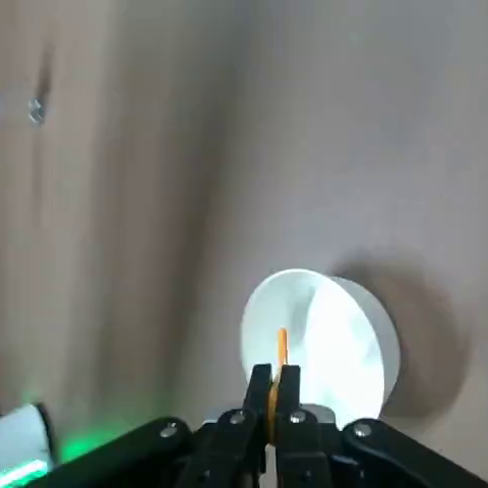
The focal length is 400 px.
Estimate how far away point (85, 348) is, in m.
0.634
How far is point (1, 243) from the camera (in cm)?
94.0
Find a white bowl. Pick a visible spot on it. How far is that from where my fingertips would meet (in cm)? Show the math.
Where the fingertips would meet: pixel (278, 383), depth ≈ 15.6 cm
White bowl: pixel (343, 341), depth ≈ 29.1 cm
Forward = object depth − fingertip depth = 29.1 − 15.6 = 13.5 cm
Right of the fingertips ≈ 4.0 cm
Down from the fingertips ≈ 1.6 cm
Distance = √(forward² + right² + down²) = √(13.5² + 4.0² + 1.6²) = 14.2 cm
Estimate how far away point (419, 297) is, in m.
0.259
